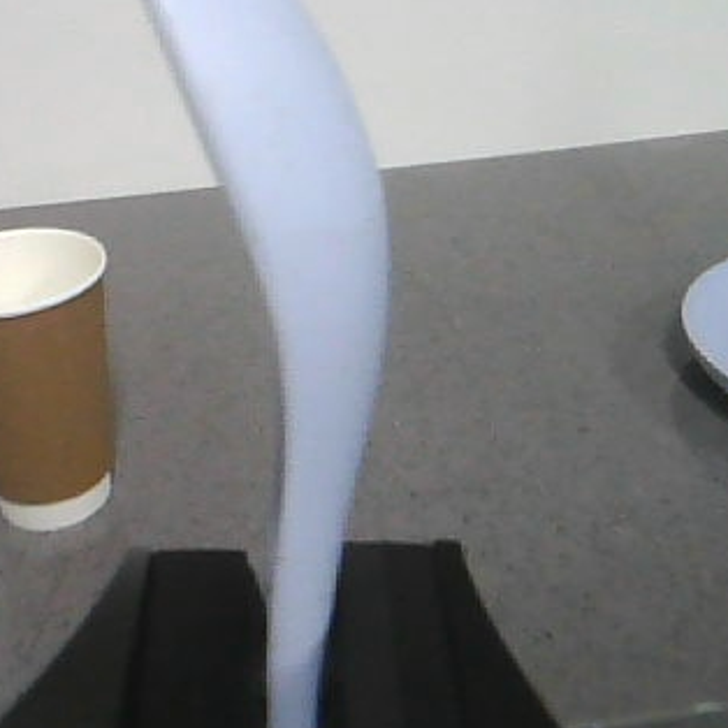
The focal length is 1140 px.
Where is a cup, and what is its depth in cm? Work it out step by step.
Position in the image: (42, 471)
Endpoints: (8, 231), (22, 527)
Size in pixels = sqrt((22 - 8)^2 + (527 - 231)^2) = 296 px
Physical size: about 15.2 cm
Depth = focal length * physical size / size in pixels = 1140 * 15.2 / 296 = 58.5 cm
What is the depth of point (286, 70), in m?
0.097
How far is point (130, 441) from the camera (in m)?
0.645
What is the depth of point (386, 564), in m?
0.111
